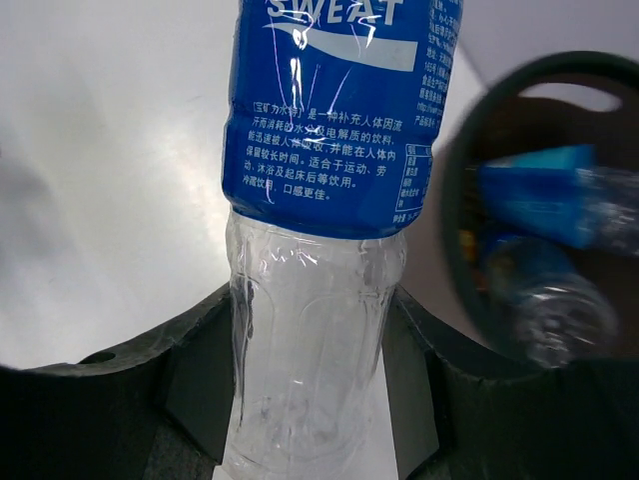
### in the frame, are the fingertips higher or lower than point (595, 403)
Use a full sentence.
In the frame, the fingertips appear higher than point (595, 403).

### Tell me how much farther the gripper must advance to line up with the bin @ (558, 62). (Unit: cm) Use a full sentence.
Along the gripper's pointing direction, the bin @ (558, 62) lies ahead of the fingertips by 13.6cm.

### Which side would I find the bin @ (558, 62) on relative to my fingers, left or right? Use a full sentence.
To bring the tool in line with the bin @ (558, 62), nudge it right.

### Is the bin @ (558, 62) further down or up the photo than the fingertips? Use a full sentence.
In the photo, the bin @ (558, 62) appears further up.

